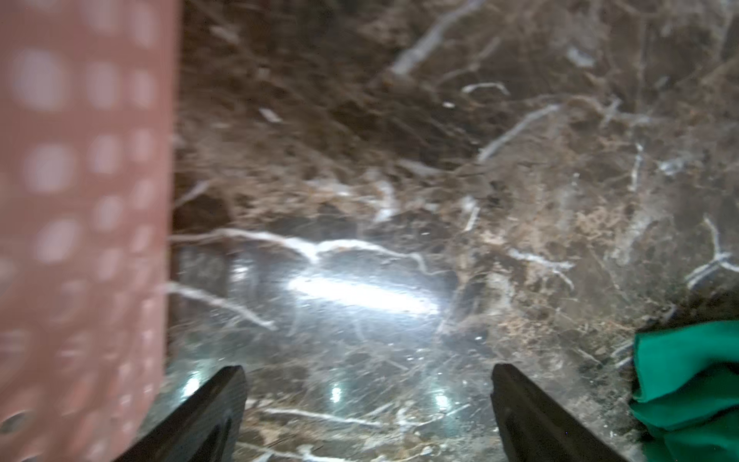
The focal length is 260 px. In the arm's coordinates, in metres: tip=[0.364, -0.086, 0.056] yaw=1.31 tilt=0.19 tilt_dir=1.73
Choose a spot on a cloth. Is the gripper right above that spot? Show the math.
Cloth: pixel (673, 417)
Going straight down, the gripper lands at: (351, 297)
Offset right in the image: about 0.258 m
Offset up in the image: about -0.128 m
Image right, in the arm's axes = (cos(yaw), sin(yaw)) = (cos(1.31), sin(1.31)) = (0.258, 0.966)
Image up, in the arm's axes = (-sin(yaw), cos(yaw)) = (-0.966, 0.258)
Move = offset right * image right + offset up * image up = 0.258 * (0.258, 0.966) + (-0.128) * (-0.966, 0.258) = (0.190, 0.216) m
Goal = tip + move = (0.364, -0.086) + (0.190, 0.216) = (0.554, 0.130) m
Distance to move = sqrt(0.190^2 + 0.216^2) = 0.288 m
Lined up (within 0.02 m)? 0.288 >= 0.02, so no
